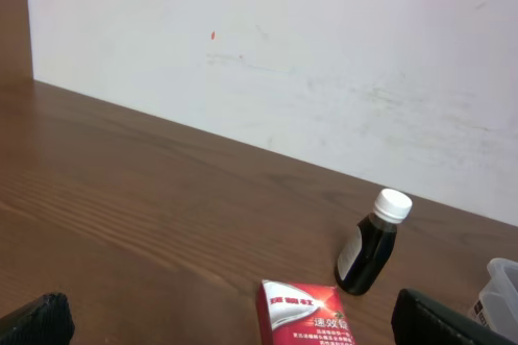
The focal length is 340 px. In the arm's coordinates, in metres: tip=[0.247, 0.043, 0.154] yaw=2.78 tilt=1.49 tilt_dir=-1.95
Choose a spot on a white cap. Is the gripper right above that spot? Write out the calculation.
White cap: at (393, 205)
Going straight down, the gripper lands: below the image
Error right in the image ≈ 0.172 m
Error up in the image ≈ 0.191 m
Image right, in the arm's axes = (cos(yaw), sin(yaw)) = (cos(2.78), sin(2.78)) = (-0.935, 0.354)
Image up, in the arm's axes = (-sin(yaw), cos(yaw)) = (-0.354, -0.935)
Move = error right × image right + error up × image up = 0.172 × (-0.935, 0.354) + 0.191 × (-0.354, -0.935) = (-0.228, -0.118) m
Target = tip + move = (0.247, 0.043) + (-0.228, -0.118) = (0.019, -0.075) m
Distance to move = √((-0.228)² + (-0.118)²) = 0.257 m
Lined up (within 0.02 m)? 0.257 ≥ 0.02, so no
